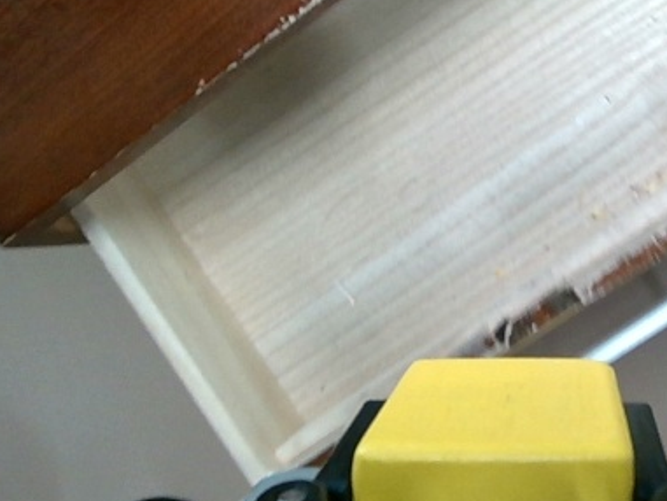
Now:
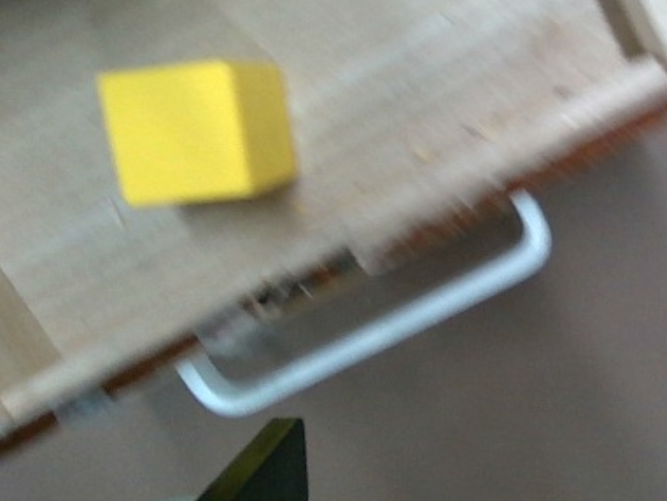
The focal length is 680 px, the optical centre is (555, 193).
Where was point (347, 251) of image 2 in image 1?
[563, 289]
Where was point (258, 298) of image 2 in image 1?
[496, 336]
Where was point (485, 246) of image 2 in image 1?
[635, 304]
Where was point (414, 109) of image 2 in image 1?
[587, 176]
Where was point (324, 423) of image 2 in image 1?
hidden
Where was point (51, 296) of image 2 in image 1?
[296, 369]
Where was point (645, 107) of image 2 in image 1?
out of view
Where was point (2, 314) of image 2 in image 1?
[263, 385]
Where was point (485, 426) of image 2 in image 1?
hidden
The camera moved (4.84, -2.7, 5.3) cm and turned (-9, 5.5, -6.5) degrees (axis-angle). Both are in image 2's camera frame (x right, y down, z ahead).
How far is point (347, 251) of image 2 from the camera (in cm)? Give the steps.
Match in image 1: (563, 289)
Lens distortion: small
Without the rotation = (563, 289) rotated by (9, -5.5, 6.5) degrees = (493, 178)
Shift in x = 493 - 347 = 146 px
Pixels from centre = 493 - 555 = -62 px
Depth = (focal length * move right - pixels from centre * move ahead) / shift = (680 * 4.84 - (-62) * 5.3) / 146 = (3291.2 - (-328.6)) / 146 = 3619.8 / 146 = 24.8 cm
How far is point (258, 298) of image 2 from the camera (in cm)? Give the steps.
Match in image 1: (496, 336)
Lens distortion: small
Without the rotation = (496, 336) rotated by (9, -5.5, 6.5) degrees = (422, 217)
Shift in x = 422 - 258 = 164 px
Pixels from centre = 422 - 555 = -133 px
Depth = (focal length * move right - pixels from centre * move ahead) / shift = (680 * 4.84 - (-133) * 5.3) / 164 = (3291.2 - (-704.9)) / 164 = 3996.1 / 164 = 24.4 cm
